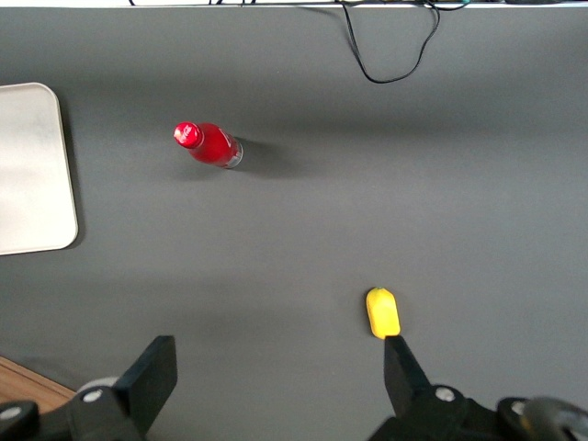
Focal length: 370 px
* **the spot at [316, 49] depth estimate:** 0.583 meters
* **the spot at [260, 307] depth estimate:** 0.624 meters
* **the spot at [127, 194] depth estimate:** 0.609 meters
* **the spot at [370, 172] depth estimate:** 0.600 meters
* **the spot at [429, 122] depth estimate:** 0.593 meters
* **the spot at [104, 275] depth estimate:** 0.621 meters
